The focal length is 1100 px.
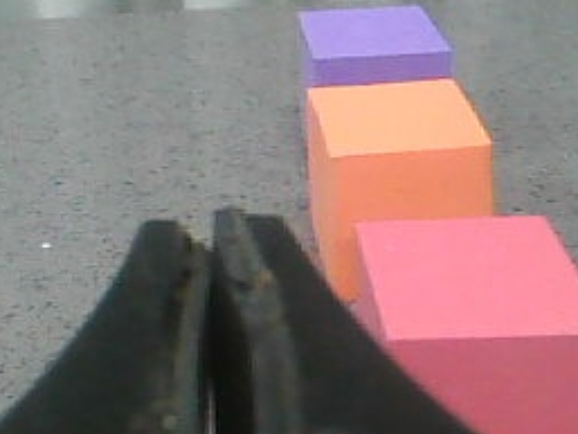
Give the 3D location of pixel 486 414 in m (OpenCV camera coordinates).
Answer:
(0.053, 0.053, 0.320)

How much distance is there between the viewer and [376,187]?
0.402 meters

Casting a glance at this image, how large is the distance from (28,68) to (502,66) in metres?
0.268

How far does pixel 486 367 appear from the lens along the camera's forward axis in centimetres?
31.2

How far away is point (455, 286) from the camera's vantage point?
32.7cm

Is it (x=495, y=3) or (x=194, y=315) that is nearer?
(x=194, y=315)

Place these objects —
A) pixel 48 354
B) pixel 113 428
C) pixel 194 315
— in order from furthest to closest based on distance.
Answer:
1. pixel 48 354
2. pixel 194 315
3. pixel 113 428

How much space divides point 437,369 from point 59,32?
0.430 meters

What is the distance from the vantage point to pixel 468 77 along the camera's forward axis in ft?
1.975

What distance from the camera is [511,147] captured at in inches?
20.85

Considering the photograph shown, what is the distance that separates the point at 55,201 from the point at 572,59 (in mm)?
302

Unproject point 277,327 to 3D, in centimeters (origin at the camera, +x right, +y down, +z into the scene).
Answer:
(-0.1, 0.9, 9.5)

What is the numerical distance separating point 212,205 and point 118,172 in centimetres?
5.7

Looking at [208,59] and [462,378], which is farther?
[208,59]

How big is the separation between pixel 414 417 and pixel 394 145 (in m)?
0.322

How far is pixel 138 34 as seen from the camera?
66.4 cm

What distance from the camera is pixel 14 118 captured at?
56.7 centimetres

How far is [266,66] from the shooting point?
0.619 m

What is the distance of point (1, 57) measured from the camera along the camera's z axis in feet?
2.101

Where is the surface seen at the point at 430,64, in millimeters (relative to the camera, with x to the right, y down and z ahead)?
(62, -67, 484)

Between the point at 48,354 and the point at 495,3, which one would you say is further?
the point at 495,3

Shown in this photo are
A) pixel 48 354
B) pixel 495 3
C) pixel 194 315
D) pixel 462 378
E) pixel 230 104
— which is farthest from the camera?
pixel 495 3

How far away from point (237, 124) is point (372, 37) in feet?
0.304
